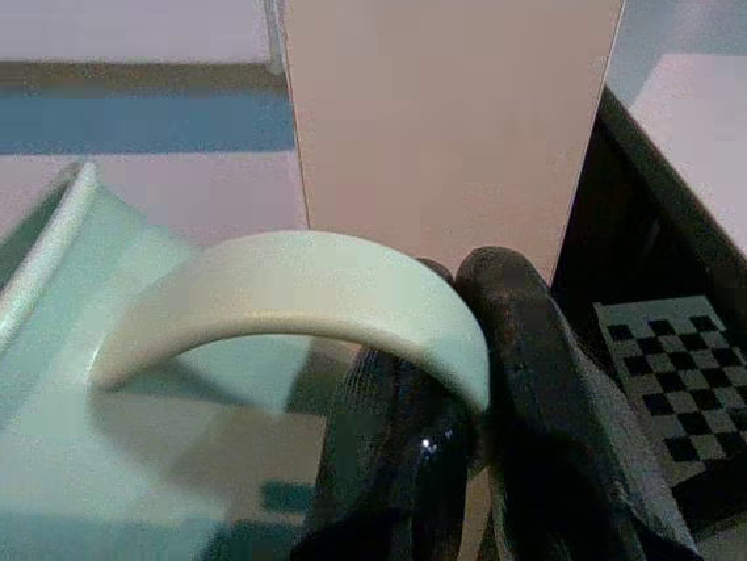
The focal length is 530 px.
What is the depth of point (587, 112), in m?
0.185
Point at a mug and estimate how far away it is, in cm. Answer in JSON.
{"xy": [188, 461], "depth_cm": 8.0}
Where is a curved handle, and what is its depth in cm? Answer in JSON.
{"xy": [290, 281], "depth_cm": 6.2}
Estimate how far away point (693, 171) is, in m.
0.234
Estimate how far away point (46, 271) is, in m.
0.068
